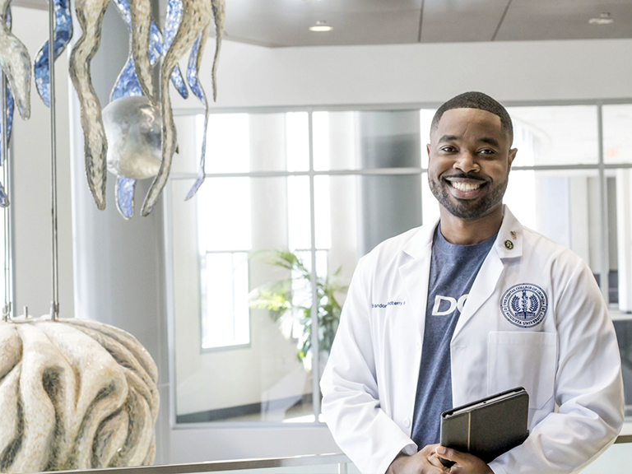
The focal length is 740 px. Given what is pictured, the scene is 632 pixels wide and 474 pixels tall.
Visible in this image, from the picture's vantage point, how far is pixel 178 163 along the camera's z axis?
7011mm

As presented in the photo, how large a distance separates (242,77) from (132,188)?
5.12m

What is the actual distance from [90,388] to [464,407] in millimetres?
786

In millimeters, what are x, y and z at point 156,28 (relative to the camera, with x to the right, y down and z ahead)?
(-408, -535, 1871)

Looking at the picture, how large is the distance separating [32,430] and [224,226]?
5.65 meters

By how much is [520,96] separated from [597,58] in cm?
80

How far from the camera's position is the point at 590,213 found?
23.1ft

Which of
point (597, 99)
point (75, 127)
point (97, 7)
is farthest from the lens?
point (597, 99)

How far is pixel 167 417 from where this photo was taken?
241 inches

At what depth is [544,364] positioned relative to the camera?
1418 millimetres

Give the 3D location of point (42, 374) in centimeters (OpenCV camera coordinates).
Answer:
(-58, 29, 152)

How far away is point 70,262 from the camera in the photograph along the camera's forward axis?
21.6 ft

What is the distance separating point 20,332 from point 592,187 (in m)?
6.36

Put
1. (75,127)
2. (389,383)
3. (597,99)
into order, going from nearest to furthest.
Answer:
(389,383) < (75,127) < (597,99)

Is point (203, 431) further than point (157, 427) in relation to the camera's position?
Yes

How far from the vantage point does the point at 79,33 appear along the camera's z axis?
19.2ft

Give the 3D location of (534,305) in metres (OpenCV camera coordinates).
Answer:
(0.42, 0.13, 1.44)

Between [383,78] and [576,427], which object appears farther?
[383,78]

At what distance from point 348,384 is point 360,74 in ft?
19.0

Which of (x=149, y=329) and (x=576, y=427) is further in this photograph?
(x=149, y=329)

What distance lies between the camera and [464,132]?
1.42 metres

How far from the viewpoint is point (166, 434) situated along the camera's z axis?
601 cm

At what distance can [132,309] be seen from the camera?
5.76 meters
